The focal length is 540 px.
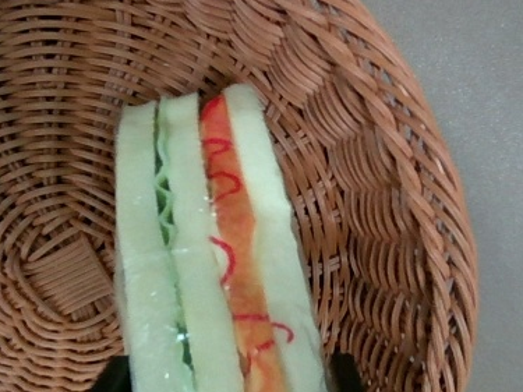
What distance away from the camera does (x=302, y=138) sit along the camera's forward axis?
202 mm

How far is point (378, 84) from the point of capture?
0.157m

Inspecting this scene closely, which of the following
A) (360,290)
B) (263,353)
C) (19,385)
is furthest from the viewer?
(19,385)

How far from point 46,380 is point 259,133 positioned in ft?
0.478

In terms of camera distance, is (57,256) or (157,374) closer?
(157,374)

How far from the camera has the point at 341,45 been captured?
0.153 meters

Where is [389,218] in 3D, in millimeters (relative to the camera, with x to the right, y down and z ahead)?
(44, 7, 182)

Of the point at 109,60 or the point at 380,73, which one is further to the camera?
the point at 109,60

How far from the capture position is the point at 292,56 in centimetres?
17.3

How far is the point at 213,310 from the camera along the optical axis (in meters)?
0.147

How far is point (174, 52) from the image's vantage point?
0.636 feet

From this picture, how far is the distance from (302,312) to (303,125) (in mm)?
75

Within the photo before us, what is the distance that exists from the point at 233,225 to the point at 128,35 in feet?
0.283

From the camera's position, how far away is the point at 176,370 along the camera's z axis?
0.144 meters

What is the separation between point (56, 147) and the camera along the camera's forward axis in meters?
0.207

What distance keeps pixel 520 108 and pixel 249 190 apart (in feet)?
0.400

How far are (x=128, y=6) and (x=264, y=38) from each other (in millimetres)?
51

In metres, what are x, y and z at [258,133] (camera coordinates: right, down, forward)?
(-0.001, -0.020, 0.169)

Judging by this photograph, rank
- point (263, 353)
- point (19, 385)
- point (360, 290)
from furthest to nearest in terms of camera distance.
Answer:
point (19, 385) → point (360, 290) → point (263, 353)

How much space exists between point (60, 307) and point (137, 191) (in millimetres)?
89

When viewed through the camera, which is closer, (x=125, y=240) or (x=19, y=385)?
(x=125, y=240)

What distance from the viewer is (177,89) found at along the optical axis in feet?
0.644

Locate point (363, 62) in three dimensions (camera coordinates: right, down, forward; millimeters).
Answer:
(30, -40, 157)
